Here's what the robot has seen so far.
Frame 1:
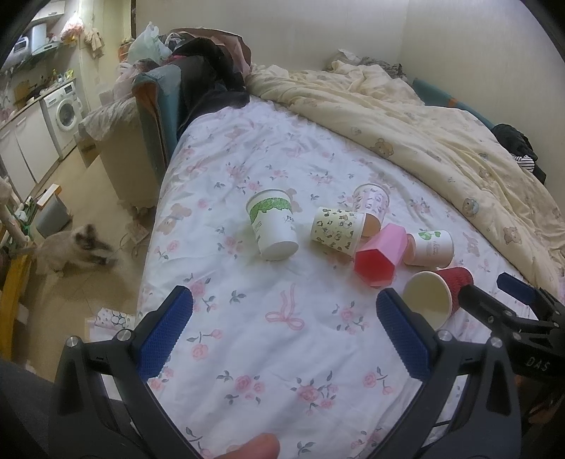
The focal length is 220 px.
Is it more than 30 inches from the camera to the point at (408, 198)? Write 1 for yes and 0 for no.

0

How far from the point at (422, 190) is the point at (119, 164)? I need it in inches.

around 40.3 inches

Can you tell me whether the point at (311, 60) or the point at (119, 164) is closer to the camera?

the point at (119, 164)

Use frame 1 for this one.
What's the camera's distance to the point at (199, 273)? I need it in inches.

around 10.5 inches

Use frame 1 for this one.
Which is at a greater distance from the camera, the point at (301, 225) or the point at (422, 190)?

the point at (422, 190)

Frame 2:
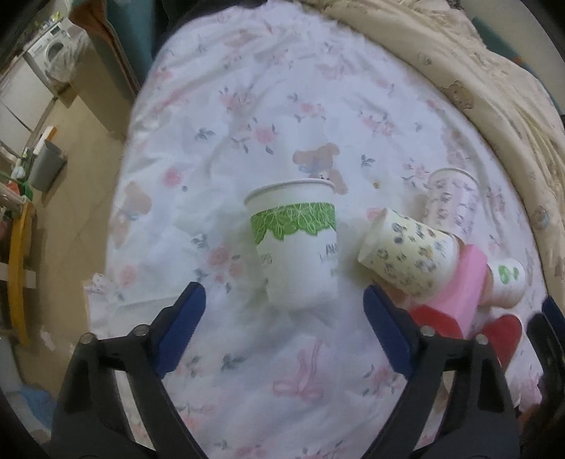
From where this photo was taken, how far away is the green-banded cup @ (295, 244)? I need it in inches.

around 5.3 inches

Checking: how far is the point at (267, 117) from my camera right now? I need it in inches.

around 8.8 inches

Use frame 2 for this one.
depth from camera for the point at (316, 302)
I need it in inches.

around 5.4 inches

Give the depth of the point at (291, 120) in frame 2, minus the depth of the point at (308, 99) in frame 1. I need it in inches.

-17.0 inches

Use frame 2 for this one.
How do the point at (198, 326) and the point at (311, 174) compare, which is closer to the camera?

the point at (198, 326)

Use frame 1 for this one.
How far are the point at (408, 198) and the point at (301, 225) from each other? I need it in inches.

around 10.8 inches

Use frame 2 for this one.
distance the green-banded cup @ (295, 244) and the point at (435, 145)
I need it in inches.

around 11.1 inches

